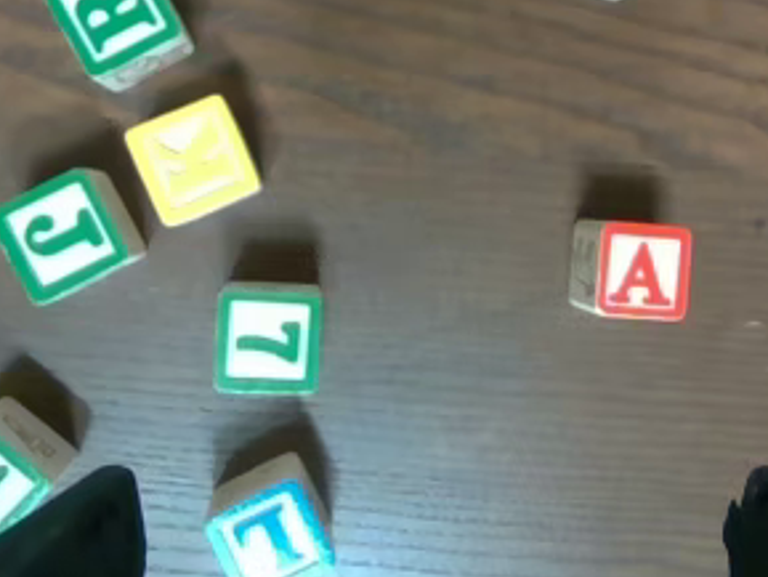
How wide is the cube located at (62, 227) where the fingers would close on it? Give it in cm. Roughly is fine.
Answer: 3 centimeters
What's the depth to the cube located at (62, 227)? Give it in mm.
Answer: 242 millimeters
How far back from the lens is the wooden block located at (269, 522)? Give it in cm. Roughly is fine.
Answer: 25 centimeters
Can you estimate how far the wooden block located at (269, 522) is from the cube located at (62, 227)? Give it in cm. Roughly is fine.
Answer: 10 centimeters
